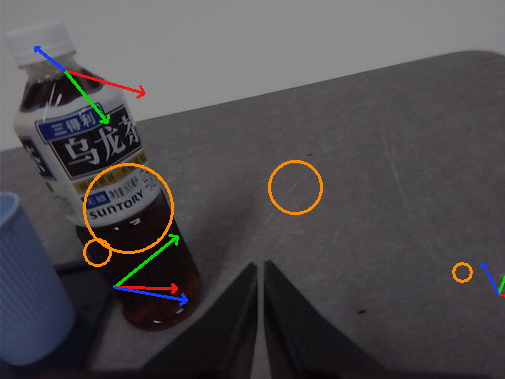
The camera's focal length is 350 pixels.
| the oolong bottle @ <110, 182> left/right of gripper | left |
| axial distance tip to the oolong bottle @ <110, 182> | 9 cm |
